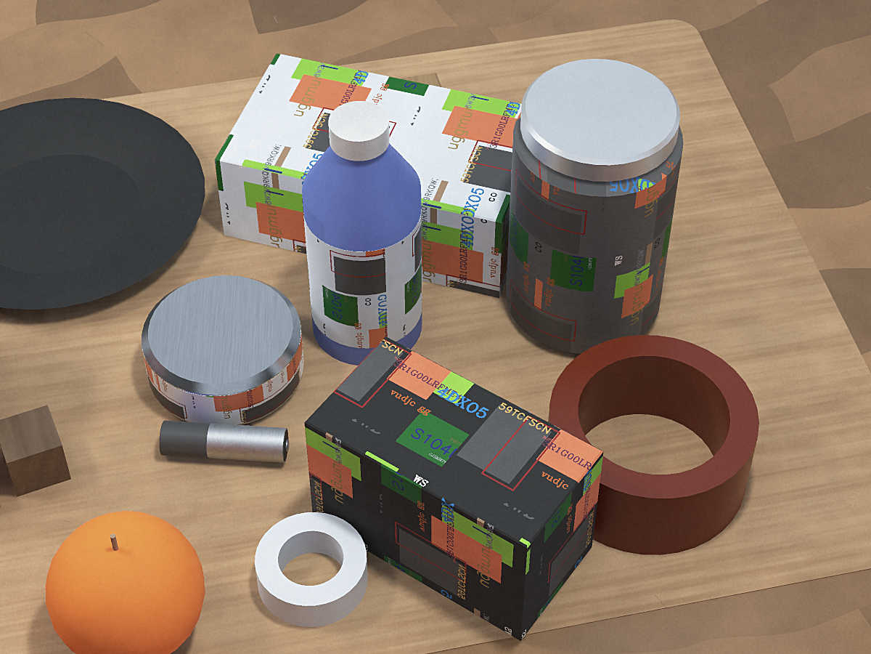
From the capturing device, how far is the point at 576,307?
91.8 cm

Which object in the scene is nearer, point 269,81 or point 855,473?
point 855,473

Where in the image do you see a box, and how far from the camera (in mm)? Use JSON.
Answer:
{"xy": [454, 485], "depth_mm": 794}

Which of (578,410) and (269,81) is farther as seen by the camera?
(269,81)

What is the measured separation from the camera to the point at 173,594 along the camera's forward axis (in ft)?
2.577

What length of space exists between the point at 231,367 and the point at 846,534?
1.071ft

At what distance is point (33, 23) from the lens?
45.05 inches

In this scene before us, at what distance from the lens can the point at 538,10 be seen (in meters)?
1.154

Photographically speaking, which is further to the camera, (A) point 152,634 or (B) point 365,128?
(B) point 365,128

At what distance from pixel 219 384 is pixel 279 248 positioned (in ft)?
0.452

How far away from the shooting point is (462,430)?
32.09 inches

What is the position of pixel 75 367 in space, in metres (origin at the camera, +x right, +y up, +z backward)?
(-0.198, -0.022, -0.946)

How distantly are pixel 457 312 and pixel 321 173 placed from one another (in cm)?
14.2

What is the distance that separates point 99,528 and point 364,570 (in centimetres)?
12.9

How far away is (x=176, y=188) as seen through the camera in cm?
102.2

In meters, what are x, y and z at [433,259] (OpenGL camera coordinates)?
(-0.001, 0.038, -0.972)

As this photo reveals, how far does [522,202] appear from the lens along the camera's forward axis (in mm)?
891

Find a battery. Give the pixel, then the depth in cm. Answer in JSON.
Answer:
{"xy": [223, 441], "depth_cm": 89.1}

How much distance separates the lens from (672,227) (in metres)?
1.018
